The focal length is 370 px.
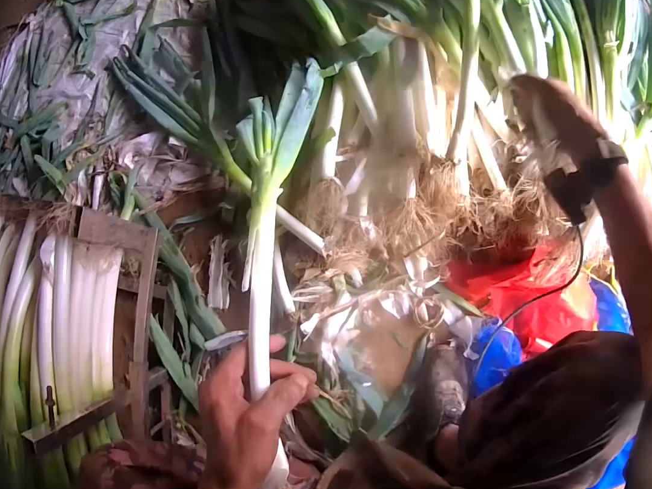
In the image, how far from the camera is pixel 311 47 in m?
0.652

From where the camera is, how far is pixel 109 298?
518 mm

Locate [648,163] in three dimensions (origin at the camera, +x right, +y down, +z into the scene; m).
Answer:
(0.610, -0.152, 0.502)

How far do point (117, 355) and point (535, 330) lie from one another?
2.937ft

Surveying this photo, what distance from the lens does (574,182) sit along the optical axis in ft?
1.128

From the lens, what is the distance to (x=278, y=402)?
26.9cm

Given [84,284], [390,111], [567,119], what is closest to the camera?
[567,119]

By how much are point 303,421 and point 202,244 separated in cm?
41.2

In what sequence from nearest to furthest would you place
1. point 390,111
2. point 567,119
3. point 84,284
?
point 567,119
point 84,284
point 390,111

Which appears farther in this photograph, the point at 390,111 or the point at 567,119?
the point at 390,111

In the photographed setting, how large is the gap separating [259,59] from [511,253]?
25.46 inches

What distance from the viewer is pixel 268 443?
0.810 feet

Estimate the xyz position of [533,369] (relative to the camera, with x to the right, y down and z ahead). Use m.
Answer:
(0.210, 0.135, 0.328)

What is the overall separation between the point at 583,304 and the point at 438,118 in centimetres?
46.0

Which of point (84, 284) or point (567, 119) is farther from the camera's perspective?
point (84, 284)

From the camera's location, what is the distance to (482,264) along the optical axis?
2.297 ft

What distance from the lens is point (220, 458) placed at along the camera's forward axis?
24.3 cm

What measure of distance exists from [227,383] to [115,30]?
106.0 cm

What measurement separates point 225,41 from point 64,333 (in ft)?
2.221

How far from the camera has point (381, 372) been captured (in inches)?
27.80

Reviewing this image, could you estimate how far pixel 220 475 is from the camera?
0.239 meters

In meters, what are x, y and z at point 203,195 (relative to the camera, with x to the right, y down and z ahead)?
(-0.256, -0.098, 0.743)
